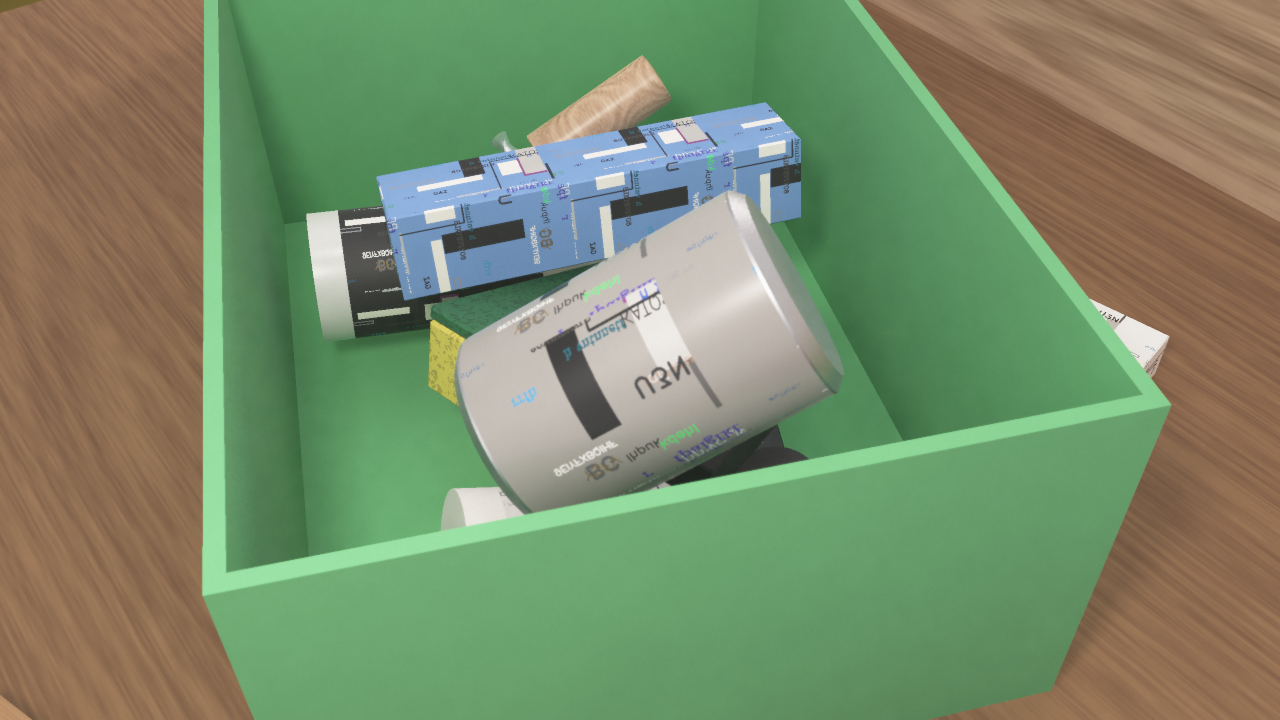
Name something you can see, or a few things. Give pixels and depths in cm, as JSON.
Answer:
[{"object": "box", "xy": [581, 196], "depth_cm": 54.2}, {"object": "can", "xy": [647, 362], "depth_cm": 37.6}]

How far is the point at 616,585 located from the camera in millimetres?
391

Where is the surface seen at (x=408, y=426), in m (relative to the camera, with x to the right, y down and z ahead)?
(-0.115, 0.033, 0.620)

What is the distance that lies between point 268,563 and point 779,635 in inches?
7.09

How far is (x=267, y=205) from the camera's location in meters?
0.66

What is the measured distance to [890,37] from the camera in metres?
0.90

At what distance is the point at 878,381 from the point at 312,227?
290 millimetres

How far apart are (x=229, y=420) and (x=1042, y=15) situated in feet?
2.29

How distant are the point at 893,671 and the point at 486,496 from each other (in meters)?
0.17

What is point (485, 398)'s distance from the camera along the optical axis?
39.1cm

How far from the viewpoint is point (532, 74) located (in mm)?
711

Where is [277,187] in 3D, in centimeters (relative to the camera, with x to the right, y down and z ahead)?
(-20.9, -10.0, 72.0)

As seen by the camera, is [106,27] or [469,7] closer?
[469,7]

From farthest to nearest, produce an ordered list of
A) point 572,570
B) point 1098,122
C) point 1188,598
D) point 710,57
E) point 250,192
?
point 1098,122 → point 710,57 → point 250,192 → point 1188,598 → point 572,570

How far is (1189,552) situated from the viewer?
0.57 m

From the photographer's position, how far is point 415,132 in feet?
2.35

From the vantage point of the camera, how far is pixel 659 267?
0.38 m

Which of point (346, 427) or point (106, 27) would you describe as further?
point (106, 27)
